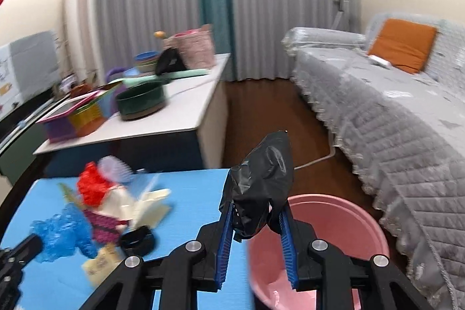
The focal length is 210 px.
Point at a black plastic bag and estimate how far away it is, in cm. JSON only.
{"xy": [260, 182], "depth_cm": 10.8}
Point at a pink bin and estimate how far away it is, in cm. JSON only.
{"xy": [342, 223], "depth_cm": 38.8}
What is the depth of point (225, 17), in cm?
165.5
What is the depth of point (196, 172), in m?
0.42
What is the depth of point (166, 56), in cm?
68.5
